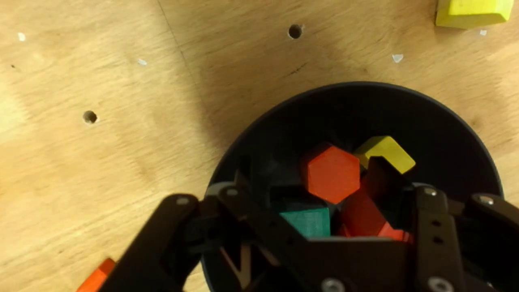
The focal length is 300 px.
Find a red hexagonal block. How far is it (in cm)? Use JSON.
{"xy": [333, 175], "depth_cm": 19.3}
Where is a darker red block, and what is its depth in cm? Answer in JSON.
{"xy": [361, 215], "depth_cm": 20.8}
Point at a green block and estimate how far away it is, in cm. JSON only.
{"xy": [309, 222], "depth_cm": 19.9}
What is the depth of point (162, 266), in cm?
8.2
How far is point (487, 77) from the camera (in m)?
0.22
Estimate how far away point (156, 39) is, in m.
0.21
